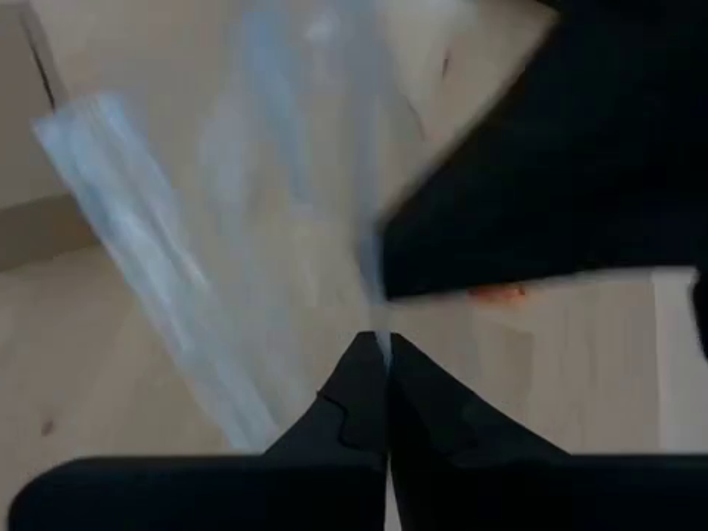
Need depth of the point at (217,309) from the camera. In centimetres, please. Answer: 23.3 centimetres
Depth-wise, the point at (437,250) or the point at (114,257): which comes first? Answer: The point at (437,250)
what is distance between the point at (27,301) and the point at (494,174)
In centimetres, please. Answer: 22.1 centimetres
Please give distance of the point at (114,257) from the point at (437,250). In centimetres, please. Answer: 19.6 centimetres
Which of these is closer to the viewer: the point at (494,174) or the point at (27,301)? Answer: The point at (494,174)
What's the camera depth reading for the point at (649,347) (centimetres)? Answer: 30.3 centimetres
